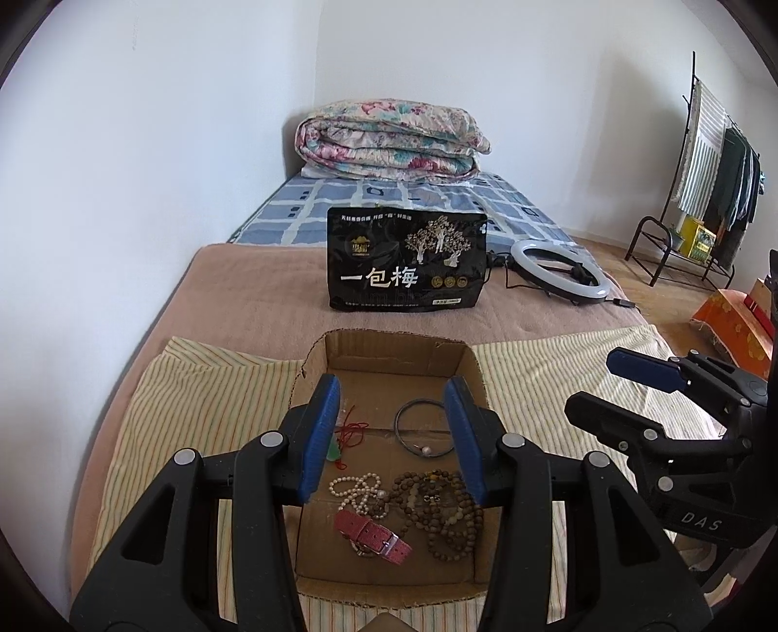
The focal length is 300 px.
<question>Judging from the image, how far is the folded floral quilt at <391, 141> from the pink watch strap at <371, 535>, in cm?</question>
<answer>113.7</answer>
<question>Check which of the green pendant at <343, 437> and the black snack bag at <406, 259> is farther from the camera.</question>
<answer>black snack bag</answer>
<question>depth from camera for the open cardboard box at <311, 362>
Answer in cm.</question>
<answer>29.3</answer>
<question>What's the actual width across the black snack bag at <406, 259>, in cm?</question>
<answer>15.0</answer>
<question>What distance is the folded floral quilt at <391, 141> from the camera at, in cm?</question>
<answer>99.7</answer>
